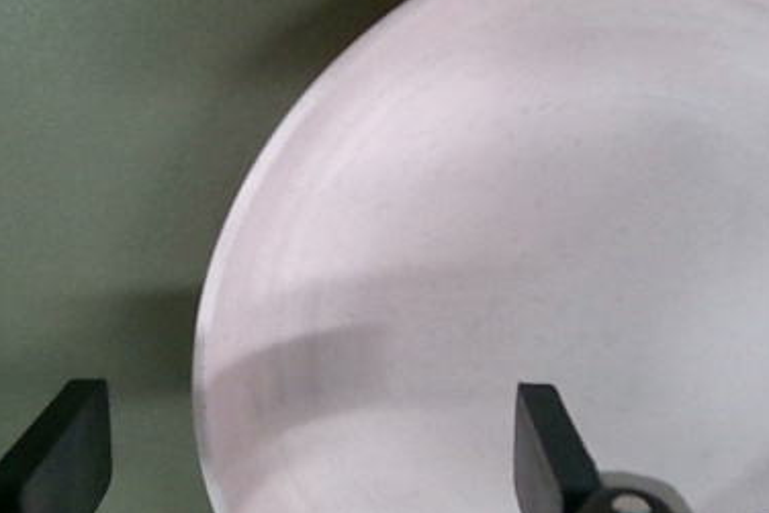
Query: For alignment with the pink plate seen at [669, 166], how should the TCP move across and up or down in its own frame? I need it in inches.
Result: right: 3.3 and up: 2.1
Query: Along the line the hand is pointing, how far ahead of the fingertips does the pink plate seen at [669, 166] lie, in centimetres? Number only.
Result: 3.2
